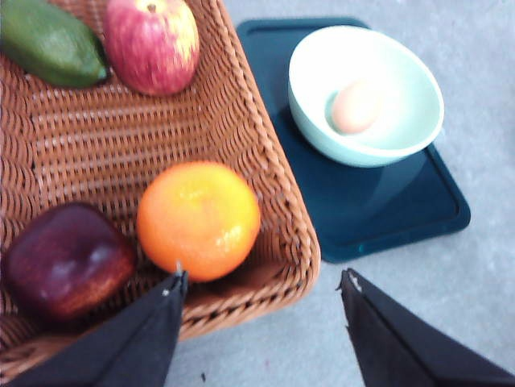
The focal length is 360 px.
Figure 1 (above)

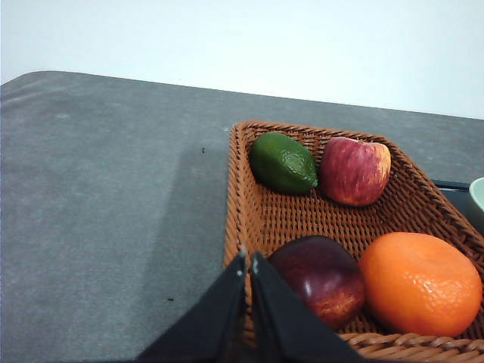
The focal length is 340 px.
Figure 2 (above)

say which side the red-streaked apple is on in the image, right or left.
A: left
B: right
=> B
